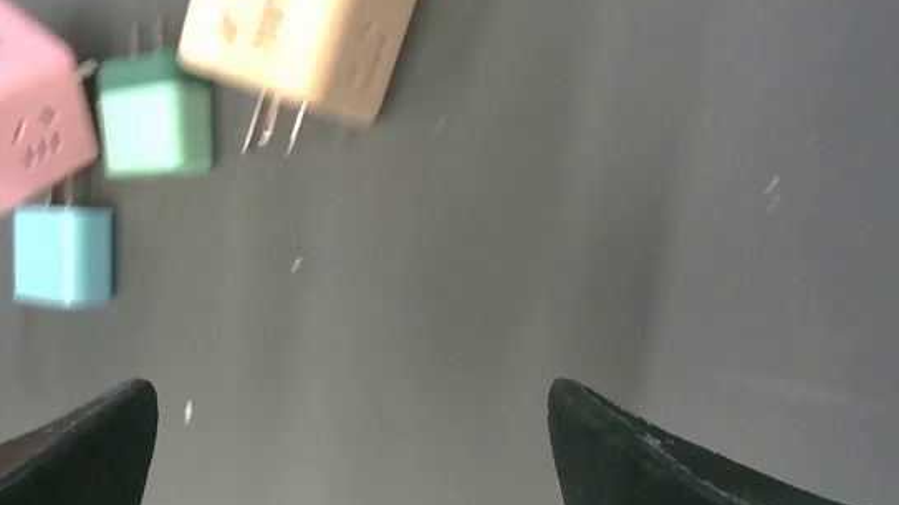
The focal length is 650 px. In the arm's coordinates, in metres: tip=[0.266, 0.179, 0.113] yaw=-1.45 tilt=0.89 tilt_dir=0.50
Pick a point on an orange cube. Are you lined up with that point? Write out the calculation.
Orange cube: pixel (300, 5)
Spot straight below the gripper: (467, 343)
Error right in the image: about -0.036 m
Error up in the image: about 0.107 m
Image right, in the arm's axes = (cos(yaw), sin(yaw)) = (cos(-1.45), sin(-1.45)) = (0.121, -0.993)
Image up, in the arm's axes = (-sin(yaw), cos(yaw)) = (0.993, 0.121)
Move = error right * image right + error up * image up = -0.036 * (0.121, -0.993) + 0.107 * (0.993, 0.121) = (0.102, 0.049) m
Target = tip + move = (0.266, 0.179) + (0.102, 0.049) = (0.368, 0.228) m
Length of the move = sqrt(0.102^2 + 0.049^2) = 0.113 m
Lined up (within 0.02 m)? 0.113 >= 0.02, so no
